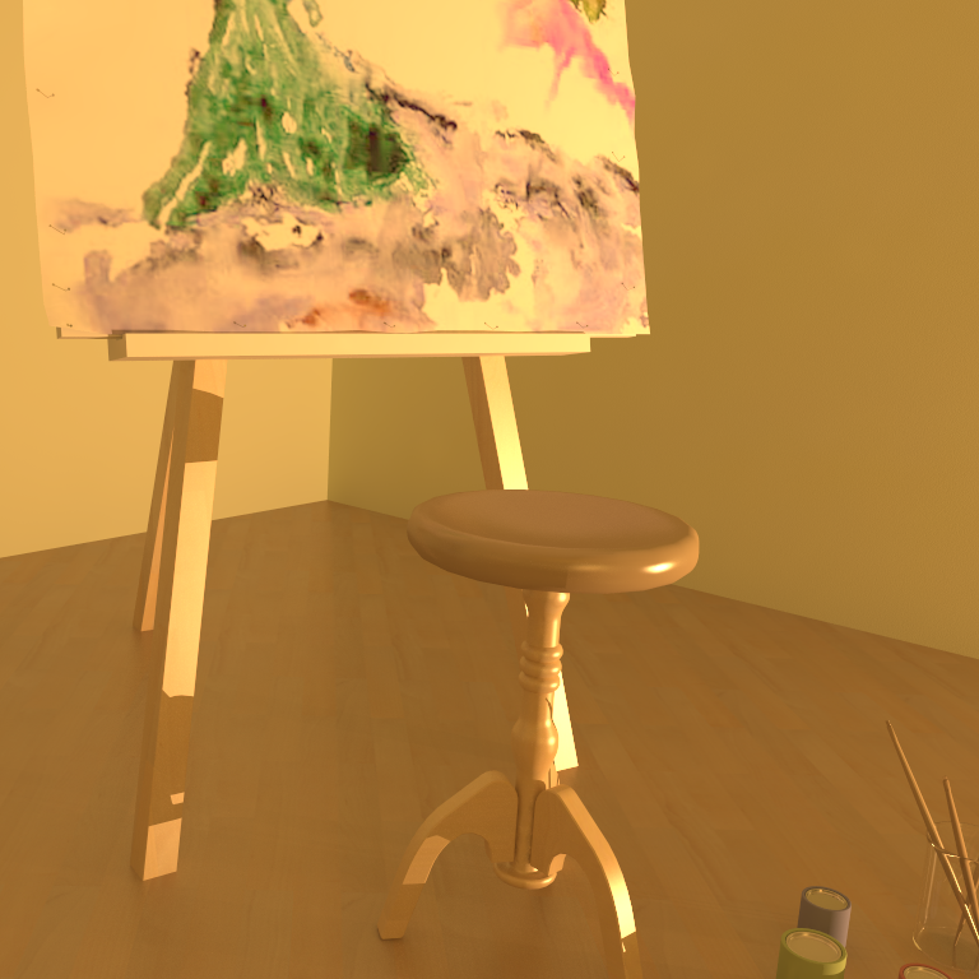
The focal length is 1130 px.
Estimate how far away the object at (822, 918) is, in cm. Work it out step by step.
Opposite edges: (804, 889), (845, 946)
Real span ~ 9.1 cm
Span in the image = sqrt((845 - 804)**2 + (946 - 889)**2) = 70 px
Distance from the camera = focal length * real span / span in the image = 1130 * 9.1 / 70 = 146.9 cm
